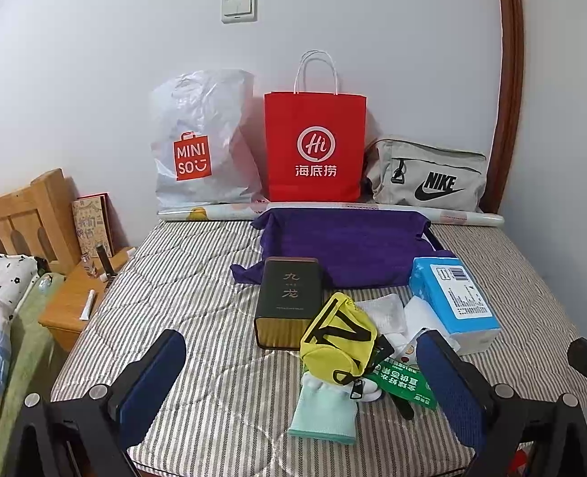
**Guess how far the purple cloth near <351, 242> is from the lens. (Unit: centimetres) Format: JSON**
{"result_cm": 54.0}

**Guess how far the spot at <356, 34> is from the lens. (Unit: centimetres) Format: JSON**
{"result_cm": 55.6}

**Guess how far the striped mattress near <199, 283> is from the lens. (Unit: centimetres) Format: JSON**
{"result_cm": 44.4}

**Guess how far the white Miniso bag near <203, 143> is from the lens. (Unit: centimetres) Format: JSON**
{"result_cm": 54.1}

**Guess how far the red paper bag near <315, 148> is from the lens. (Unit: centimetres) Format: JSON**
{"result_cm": 60.8}

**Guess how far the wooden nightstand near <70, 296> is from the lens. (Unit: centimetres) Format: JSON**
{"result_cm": 61.6}

